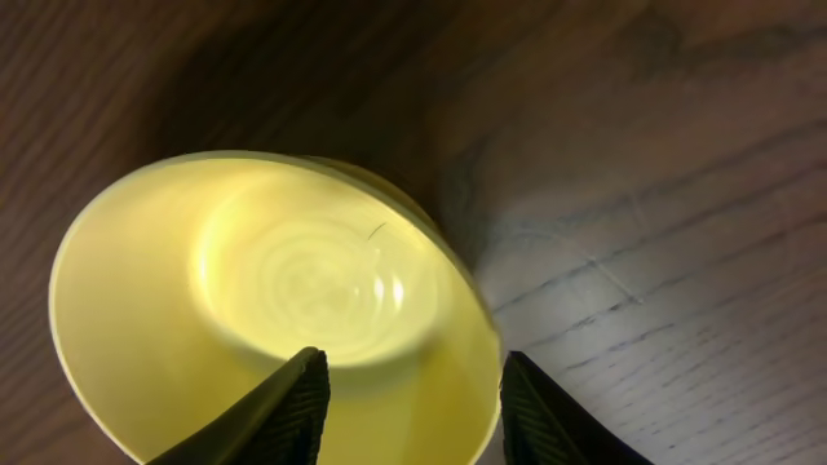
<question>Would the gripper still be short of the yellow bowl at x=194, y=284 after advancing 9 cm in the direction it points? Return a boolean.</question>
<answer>False</answer>
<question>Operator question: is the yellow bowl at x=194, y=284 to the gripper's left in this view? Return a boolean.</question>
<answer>True</answer>
